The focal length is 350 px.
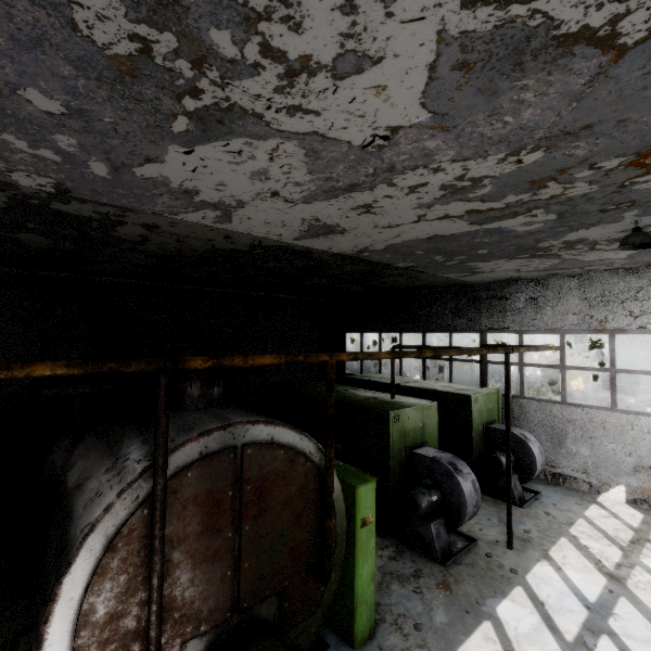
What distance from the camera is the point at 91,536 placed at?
3.27 meters

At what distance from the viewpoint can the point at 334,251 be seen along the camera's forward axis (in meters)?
8.65

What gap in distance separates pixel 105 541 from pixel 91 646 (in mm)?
877

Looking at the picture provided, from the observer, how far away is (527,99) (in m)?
3.03

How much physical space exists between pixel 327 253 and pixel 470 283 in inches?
293

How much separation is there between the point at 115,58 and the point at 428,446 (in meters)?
9.60

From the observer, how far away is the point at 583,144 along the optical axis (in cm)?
375

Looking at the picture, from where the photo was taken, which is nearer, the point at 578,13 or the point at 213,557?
the point at 578,13

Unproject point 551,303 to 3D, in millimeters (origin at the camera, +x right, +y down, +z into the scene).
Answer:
(7730, -781, 11901)

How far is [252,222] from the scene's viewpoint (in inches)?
257

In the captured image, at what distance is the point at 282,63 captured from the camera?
8.68ft

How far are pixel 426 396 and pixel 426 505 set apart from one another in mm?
4877

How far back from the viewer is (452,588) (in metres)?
6.79

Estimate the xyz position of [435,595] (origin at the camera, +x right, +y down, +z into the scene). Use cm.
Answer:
(205, 500, 661)

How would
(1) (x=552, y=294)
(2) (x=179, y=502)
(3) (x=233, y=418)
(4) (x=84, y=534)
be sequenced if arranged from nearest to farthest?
(4) (x=84, y=534) < (2) (x=179, y=502) < (3) (x=233, y=418) < (1) (x=552, y=294)

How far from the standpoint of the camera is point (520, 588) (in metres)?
6.82

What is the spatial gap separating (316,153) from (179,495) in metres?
4.08

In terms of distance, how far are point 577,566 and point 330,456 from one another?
687 centimetres

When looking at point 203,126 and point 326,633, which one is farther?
point 326,633

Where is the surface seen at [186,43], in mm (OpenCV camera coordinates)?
(-1016, -2055, 2469)

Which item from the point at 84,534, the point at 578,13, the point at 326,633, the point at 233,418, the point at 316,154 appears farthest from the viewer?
the point at 326,633

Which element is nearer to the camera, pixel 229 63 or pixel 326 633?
pixel 229 63

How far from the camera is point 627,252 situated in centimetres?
843
